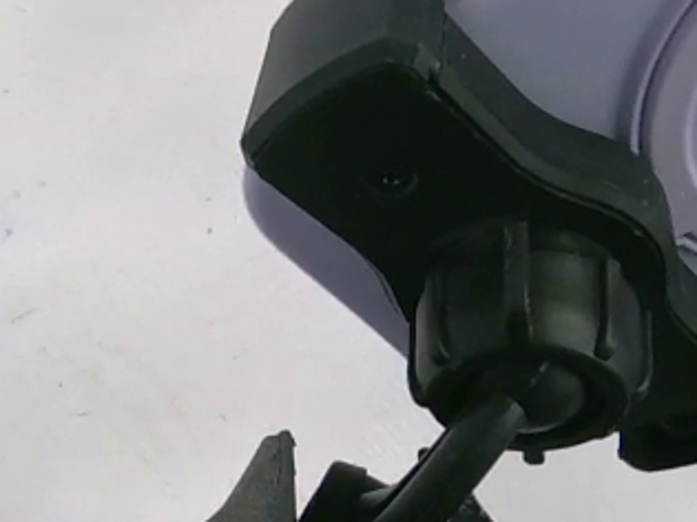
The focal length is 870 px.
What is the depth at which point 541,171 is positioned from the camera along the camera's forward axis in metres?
0.107

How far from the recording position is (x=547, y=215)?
0.359ft

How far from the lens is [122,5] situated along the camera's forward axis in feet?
1.504

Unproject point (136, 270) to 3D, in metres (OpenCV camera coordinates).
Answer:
(-0.089, 0.005, 0.368)

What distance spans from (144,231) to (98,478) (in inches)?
4.61

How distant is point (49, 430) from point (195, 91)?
19.7 cm

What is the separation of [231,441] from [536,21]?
0.256 metres

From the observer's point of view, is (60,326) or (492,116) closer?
(492,116)

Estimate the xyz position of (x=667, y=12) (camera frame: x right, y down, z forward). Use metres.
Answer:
(0.039, -0.030, 0.109)

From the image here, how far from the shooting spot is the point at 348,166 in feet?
0.355

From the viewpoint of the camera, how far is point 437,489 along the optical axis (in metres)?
0.102

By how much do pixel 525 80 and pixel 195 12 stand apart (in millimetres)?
392

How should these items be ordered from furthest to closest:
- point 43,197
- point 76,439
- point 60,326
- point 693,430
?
point 43,197
point 60,326
point 76,439
point 693,430

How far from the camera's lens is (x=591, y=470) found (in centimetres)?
38.1

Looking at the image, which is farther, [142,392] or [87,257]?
[87,257]

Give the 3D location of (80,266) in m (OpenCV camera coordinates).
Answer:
(-0.109, 0.003, 0.359)

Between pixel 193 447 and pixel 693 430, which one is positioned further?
pixel 193 447

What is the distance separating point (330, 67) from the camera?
0.335 ft

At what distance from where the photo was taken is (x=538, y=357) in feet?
0.336

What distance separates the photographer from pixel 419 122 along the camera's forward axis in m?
0.103

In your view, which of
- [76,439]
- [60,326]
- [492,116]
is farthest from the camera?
[60,326]

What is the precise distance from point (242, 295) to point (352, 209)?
10.70 inches

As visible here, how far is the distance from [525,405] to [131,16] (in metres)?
0.399
